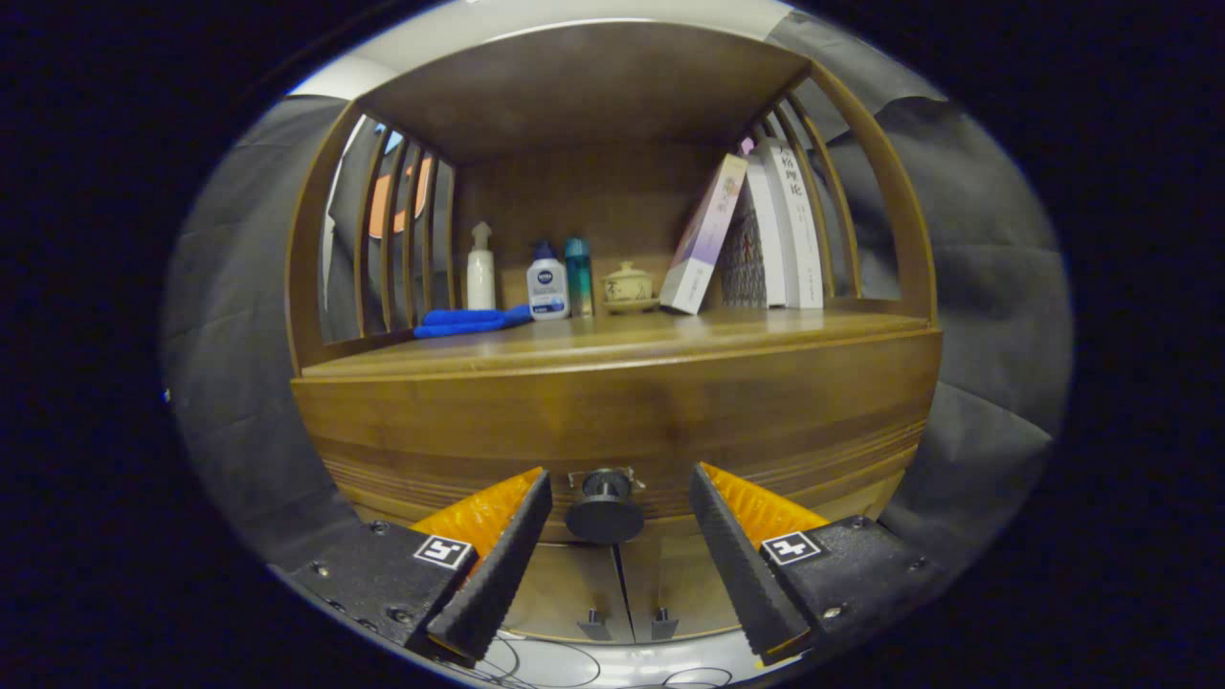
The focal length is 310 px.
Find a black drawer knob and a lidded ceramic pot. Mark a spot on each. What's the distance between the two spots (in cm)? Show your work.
Black drawer knob: at (605, 507), depth ≈ 12.6 cm
Lidded ceramic pot: at (628, 284), depth ≈ 43.6 cm
Gap in the image plane ≈ 19.1 cm
Depth gap = 43.6 - 12.6 = 31.0 cm
Straight-line distance = √(gap in the image plane² + depth gap²) = √(19.1² + 31.0²) = 36.4 cm
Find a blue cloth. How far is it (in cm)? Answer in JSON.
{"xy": [468, 321], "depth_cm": 37.8}
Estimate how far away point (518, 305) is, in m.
0.524
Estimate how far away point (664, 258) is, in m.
0.512
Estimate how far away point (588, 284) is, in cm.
50.5
